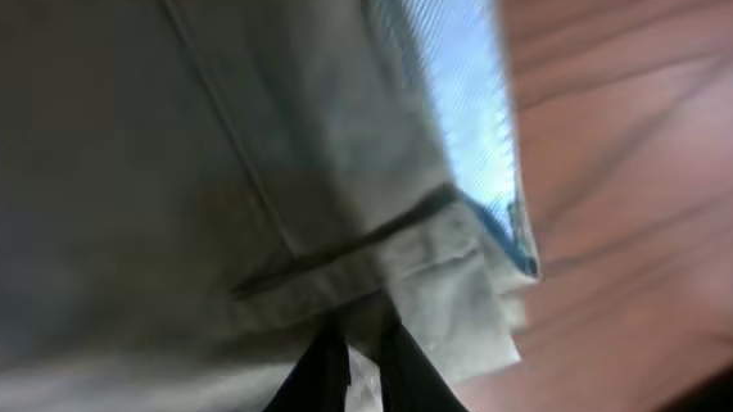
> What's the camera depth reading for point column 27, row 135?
around 8.1 centimeters
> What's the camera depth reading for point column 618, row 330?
around 18.4 centimeters
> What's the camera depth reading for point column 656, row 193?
around 15.5 centimeters
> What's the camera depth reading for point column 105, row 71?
around 8.2 centimeters
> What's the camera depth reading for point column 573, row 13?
around 11.2 centimeters
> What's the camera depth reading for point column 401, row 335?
around 8.4 centimeters
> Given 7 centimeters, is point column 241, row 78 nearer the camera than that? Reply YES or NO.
NO
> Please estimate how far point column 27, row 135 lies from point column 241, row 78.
around 4.4 centimeters
